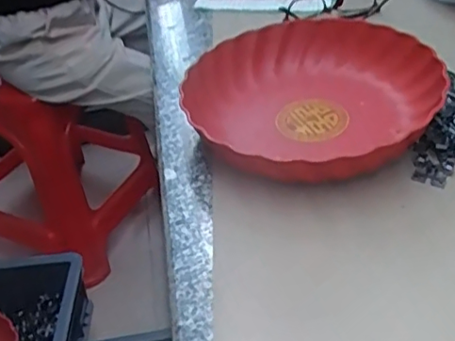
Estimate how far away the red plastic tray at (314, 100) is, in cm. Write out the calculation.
Edges: (179, 100), (444, 100)
Actual span: about 25.8 cm
Apparent span = 444 - 179 = 265 px
Focal length: about 580 px
Depth = focal length * actual span / apparent span = 580 * 25.8 / 265 = 56.5 cm
